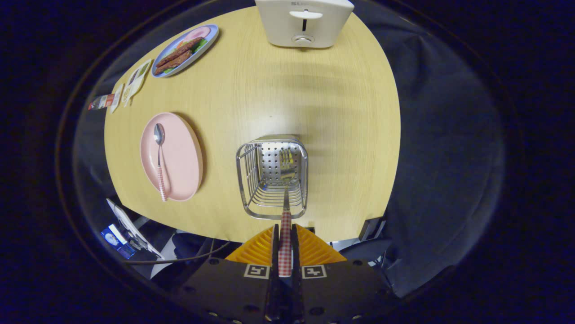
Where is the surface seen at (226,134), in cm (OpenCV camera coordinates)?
(-11.7, -6.5, 23.7)

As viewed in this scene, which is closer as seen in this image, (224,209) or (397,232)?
(224,209)

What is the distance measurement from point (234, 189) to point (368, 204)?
291 millimetres

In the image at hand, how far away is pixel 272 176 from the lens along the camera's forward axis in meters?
0.25

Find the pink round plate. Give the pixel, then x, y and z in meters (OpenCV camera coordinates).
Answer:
[179,157], at (-0.240, -0.022, 0.242)

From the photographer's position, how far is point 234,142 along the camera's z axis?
0.24 meters

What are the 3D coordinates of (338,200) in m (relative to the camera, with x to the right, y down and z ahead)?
(0.094, 0.081, 0.276)

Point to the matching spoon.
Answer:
[159,157]

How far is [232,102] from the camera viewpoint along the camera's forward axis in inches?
8.59

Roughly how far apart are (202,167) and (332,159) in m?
0.24

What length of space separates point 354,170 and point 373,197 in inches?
3.82

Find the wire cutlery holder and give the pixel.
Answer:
[272, 175]

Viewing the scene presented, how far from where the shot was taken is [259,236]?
0.11 metres

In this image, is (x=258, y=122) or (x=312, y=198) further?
(x=312, y=198)

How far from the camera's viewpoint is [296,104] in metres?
0.22

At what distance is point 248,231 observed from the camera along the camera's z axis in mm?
295

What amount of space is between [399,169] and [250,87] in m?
0.74

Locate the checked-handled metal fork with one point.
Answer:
(285, 212)

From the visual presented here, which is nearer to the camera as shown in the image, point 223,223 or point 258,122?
point 258,122

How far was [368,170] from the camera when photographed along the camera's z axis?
0.26 metres

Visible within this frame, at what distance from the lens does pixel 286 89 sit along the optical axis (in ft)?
0.70
